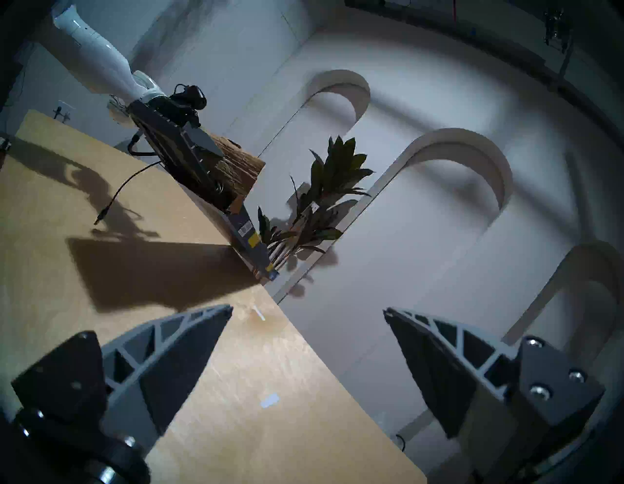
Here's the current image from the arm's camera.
am i right that the spot at 319,131 is further from camera than the barcode label seen at 245,228
Answer yes or no. -> Yes.
Work out how far the spot at 342,177 is from the camera's viewpoint. Give it in feet. Tell me briefly. -> That's 5.4 ft.
Which one is more in the foreground, the spot at 335,60 or the spot at 346,158? Tell me briefly. -> Looks like the spot at 346,158.
How much farther than the spot at 195,456 is the spot at 378,181 from the camera? Give it in feet. Tell me briefly. -> 5.2 ft, approximately.
3 ft — is the spot at 365,331 closer than that to the camera? Answer yes or no. -> No.
